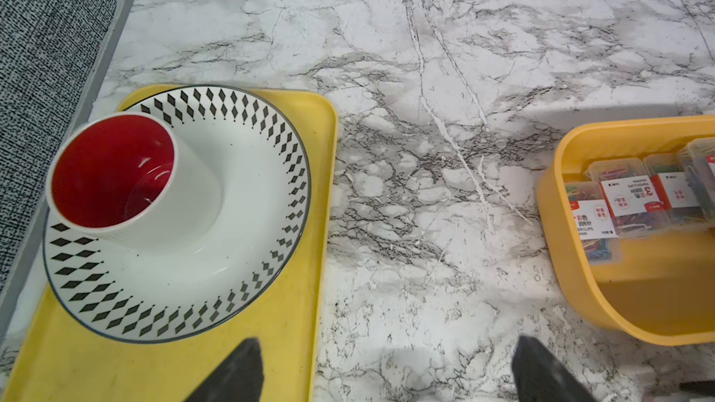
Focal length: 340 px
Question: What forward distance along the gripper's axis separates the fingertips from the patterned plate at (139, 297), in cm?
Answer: 12.5 centimeters

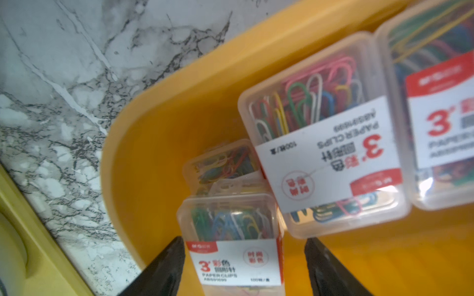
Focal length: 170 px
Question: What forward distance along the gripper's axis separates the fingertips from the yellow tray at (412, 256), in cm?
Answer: 1.0 centimeters

